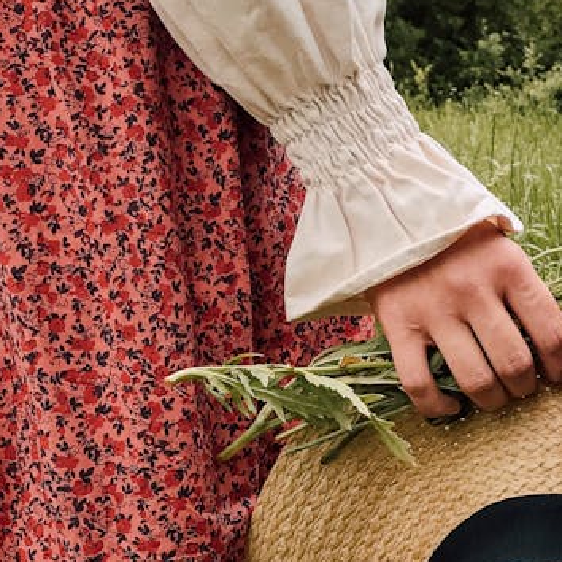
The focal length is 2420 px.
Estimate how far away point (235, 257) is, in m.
1.41
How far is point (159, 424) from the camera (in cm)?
136.3
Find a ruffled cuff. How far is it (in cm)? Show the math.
Pixel: (372, 194)
Edge pixels: (351, 311), (386, 72)
Apparent size = sqrt((386 - 351)^2 + (311 - 72)^2) = 242 px
Real size ≈ 13.2 cm
Depth = focal length * real size / apparent size = 2420 * 13.2 / 242 = 132.0 cm
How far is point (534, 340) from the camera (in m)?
1.30
